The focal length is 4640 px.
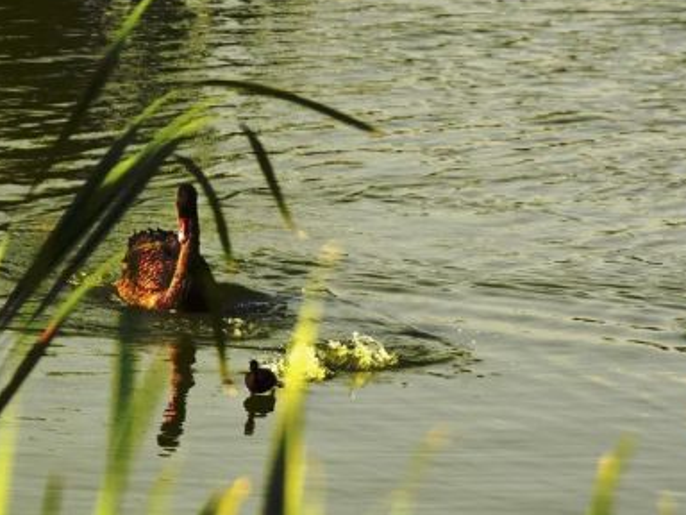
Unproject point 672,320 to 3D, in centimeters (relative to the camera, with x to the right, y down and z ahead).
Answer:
(195, 37, 2742)

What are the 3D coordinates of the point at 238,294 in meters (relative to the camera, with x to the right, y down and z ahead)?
(-0.63, 0.22, 28.05)

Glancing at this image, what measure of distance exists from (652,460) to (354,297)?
6437mm

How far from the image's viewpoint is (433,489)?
20.1 m

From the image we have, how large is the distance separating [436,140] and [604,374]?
12.9m

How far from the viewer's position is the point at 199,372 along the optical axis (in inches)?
985

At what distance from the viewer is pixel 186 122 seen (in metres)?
7.23

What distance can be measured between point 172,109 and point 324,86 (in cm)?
276

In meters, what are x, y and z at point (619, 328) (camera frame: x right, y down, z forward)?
(1.58, 0.41, 26.65)

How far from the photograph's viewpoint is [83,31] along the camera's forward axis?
49.5 meters

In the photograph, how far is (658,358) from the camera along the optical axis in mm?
25638

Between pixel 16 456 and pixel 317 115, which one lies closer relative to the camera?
pixel 16 456

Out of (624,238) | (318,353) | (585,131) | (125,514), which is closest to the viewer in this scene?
(125,514)

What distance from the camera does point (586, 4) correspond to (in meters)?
51.6

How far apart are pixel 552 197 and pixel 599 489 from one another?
27.7 meters

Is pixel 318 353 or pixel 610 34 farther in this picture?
pixel 610 34

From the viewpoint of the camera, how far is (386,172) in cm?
3475

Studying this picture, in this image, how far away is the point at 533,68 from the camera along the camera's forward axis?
1728 inches

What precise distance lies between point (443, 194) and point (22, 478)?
534 inches

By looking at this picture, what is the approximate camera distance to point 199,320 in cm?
2737

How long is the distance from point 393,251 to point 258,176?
15.4 feet

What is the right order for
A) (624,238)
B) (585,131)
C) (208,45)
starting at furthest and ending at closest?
(208,45) > (585,131) > (624,238)

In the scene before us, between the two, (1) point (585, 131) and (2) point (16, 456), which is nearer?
(2) point (16, 456)
